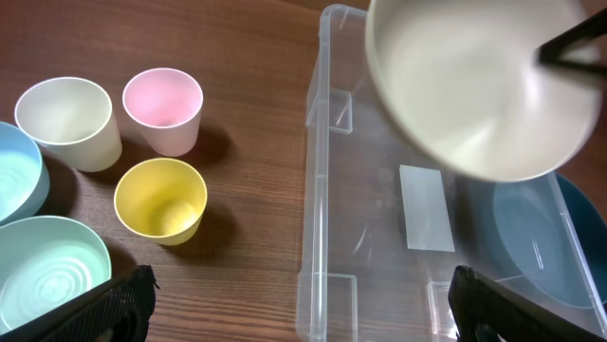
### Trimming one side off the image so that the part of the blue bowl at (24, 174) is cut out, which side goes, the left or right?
left

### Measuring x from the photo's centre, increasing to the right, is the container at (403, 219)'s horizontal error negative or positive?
positive

